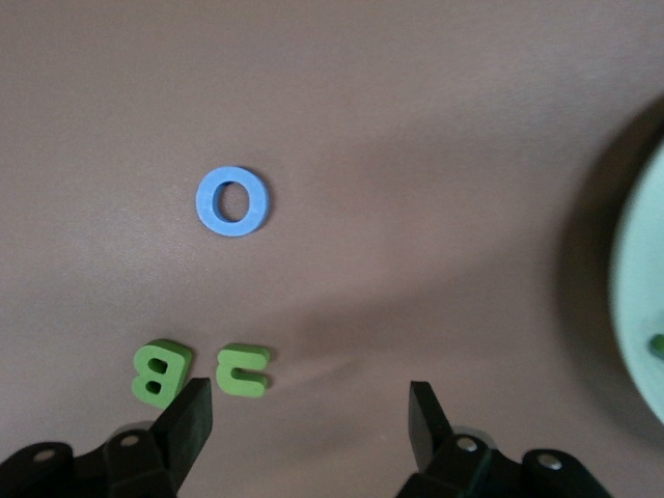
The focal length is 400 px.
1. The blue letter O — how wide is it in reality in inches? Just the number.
1.3
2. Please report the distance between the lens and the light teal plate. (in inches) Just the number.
7.2
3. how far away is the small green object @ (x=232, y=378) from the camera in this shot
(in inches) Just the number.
7.8
